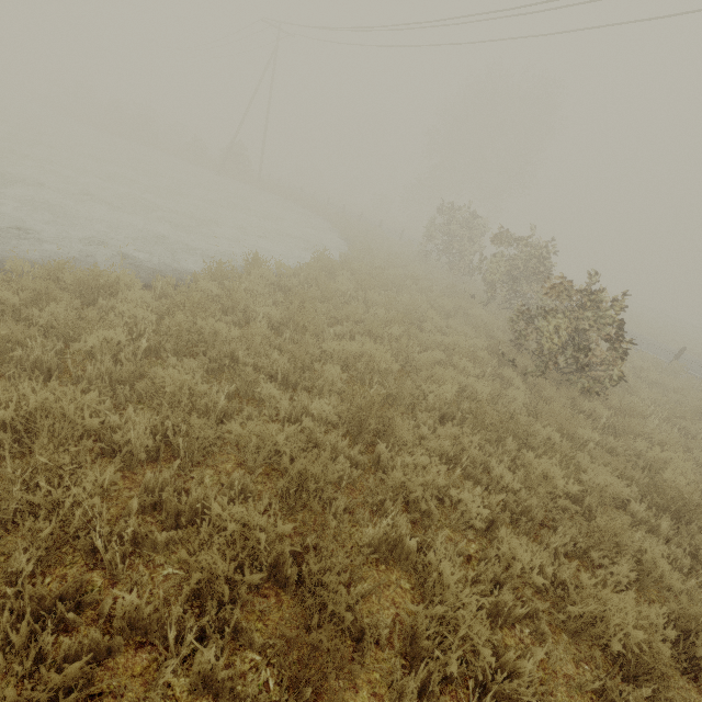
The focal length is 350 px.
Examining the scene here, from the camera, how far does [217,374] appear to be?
4914 mm

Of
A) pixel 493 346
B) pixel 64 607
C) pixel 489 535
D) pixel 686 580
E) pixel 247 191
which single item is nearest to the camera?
pixel 64 607

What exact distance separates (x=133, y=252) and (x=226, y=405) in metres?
6.16

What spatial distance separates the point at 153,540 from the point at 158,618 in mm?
579

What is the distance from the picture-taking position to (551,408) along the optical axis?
612cm

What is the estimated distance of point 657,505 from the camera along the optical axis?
4.94 metres

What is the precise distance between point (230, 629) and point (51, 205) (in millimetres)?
12132

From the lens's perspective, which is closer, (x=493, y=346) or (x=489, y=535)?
(x=489, y=535)

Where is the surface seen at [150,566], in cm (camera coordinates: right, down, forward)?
(-147, 158, 257)

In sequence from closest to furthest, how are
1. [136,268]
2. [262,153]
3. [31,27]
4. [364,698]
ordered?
[364,698], [136,268], [262,153], [31,27]

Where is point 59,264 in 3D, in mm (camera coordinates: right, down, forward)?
(-4320, -1277, 5207)

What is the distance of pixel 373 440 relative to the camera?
14.7 ft

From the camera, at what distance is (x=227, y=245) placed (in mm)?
11805

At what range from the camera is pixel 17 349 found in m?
3.69

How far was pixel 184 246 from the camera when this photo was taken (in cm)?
1014

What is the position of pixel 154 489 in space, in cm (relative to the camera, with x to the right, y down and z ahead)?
(-166, 117, 296)

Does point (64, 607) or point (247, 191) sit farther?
point (247, 191)

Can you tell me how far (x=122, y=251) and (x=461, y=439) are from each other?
8.35 metres

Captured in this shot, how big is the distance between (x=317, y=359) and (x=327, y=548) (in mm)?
3253

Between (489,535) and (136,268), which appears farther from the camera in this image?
(136,268)
